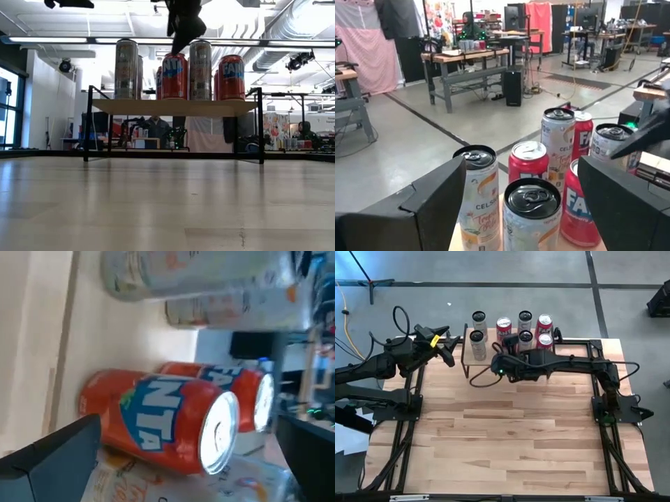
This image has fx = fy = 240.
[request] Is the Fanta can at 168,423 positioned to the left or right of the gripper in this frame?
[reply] Left
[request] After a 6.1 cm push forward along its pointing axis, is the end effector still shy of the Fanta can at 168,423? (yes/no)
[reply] No
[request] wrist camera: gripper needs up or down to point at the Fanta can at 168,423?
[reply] Down
